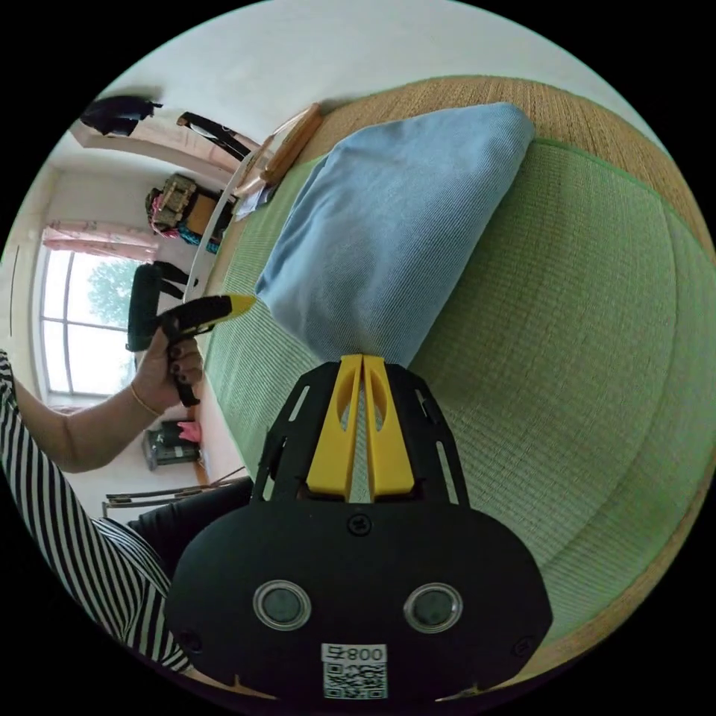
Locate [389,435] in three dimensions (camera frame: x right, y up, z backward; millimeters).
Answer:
(11, -26, -75)

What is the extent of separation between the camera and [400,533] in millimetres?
43

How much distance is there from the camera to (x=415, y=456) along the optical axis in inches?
2.69

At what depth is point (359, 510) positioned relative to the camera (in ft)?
0.158

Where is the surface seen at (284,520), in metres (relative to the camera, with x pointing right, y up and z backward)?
(-0.020, -0.041, -0.044)

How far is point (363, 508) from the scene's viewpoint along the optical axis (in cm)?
4.9

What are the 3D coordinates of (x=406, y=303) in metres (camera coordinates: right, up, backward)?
(0.026, 0.035, -0.115)

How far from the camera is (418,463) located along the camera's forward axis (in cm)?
6.6

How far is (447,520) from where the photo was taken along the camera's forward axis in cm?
4.5

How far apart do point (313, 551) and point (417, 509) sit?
2.9cm

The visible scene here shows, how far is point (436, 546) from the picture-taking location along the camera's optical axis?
0.039 m

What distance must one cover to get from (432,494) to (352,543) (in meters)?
0.030

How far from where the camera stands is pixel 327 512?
47 mm

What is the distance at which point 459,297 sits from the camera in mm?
139
